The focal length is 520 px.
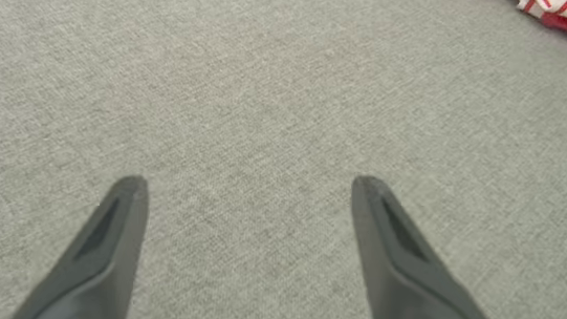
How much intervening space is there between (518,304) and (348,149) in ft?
0.26

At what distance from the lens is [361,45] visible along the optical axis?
0.866ft

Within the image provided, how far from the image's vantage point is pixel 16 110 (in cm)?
17.9

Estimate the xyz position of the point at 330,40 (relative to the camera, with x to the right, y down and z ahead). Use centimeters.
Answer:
(2.3, -6.0, 26.0)

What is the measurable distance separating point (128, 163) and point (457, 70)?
178 mm

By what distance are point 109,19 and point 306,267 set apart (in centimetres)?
14.9

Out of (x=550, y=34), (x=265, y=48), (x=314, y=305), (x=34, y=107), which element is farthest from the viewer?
(x=550, y=34)

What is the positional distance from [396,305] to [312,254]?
84 millimetres

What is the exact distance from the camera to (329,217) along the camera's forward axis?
18.1 centimetres

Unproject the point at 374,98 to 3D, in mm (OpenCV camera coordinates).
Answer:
(40, -28, 235)

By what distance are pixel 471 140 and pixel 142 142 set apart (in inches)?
5.62

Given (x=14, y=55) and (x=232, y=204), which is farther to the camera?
(x=14, y=55)

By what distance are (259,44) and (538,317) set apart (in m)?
0.16

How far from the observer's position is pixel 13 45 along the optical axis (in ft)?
0.67

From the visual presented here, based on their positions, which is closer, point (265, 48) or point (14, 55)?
point (14, 55)

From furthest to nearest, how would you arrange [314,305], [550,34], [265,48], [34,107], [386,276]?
1. [550,34]
2. [265,48]
3. [34,107]
4. [314,305]
5. [386,276]

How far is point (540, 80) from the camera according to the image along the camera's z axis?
0.943 ft

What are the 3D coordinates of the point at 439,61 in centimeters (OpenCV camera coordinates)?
(8.0, -5.1, 27.2)

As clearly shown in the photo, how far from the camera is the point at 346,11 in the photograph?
0.29m

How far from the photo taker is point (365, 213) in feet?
0.33

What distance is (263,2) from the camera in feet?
0.90

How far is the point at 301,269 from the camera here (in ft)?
0.54
